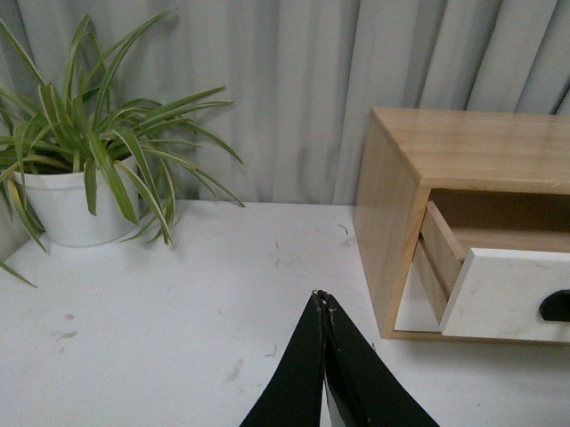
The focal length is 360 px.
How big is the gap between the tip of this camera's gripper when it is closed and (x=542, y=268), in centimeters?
20.6

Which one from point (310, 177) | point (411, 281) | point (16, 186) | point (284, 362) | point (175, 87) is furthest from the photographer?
point (310, 177)

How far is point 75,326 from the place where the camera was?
42.3 centimetres

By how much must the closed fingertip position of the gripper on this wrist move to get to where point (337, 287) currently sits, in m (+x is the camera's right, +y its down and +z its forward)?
(0.066, 0.076, 0.402)

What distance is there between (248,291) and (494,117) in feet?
1.432

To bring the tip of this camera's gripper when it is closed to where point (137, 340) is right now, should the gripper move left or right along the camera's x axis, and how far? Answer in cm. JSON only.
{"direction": "left", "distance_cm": 18.0}

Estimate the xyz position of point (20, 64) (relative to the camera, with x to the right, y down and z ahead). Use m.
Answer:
(-0.378, -0.221, 0.503)

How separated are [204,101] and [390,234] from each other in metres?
0.385

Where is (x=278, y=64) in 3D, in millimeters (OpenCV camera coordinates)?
(-10, -244, 559)

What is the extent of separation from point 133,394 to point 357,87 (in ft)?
1.676

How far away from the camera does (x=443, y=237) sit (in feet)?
0.933

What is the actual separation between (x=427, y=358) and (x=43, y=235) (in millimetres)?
598

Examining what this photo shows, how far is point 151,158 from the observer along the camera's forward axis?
0.569 meters

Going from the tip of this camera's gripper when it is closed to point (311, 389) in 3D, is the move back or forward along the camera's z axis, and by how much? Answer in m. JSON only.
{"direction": "back", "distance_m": 0.037}

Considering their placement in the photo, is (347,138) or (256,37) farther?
(347,138)

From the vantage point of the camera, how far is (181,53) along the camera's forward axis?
56.9cm

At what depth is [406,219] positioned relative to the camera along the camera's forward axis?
344 mm

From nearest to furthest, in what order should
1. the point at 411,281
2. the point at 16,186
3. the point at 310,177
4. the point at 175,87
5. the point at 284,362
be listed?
1. the point at 284,362
2. the point at 411,281
3. the point at 16,186
4. the point at 175,87
5. the point at 310,177

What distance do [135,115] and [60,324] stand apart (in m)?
0.336

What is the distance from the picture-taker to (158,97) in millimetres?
601

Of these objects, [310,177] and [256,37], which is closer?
[256,37]

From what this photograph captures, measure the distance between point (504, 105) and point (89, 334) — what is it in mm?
671

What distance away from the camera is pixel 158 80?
0.586 meters

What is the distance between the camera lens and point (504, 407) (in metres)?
0.353

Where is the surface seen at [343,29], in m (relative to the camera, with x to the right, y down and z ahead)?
(0.088, -0.286, 0.533)

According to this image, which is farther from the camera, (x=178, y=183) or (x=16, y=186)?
(x=178, y=183)

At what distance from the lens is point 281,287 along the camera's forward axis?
0.499 metres
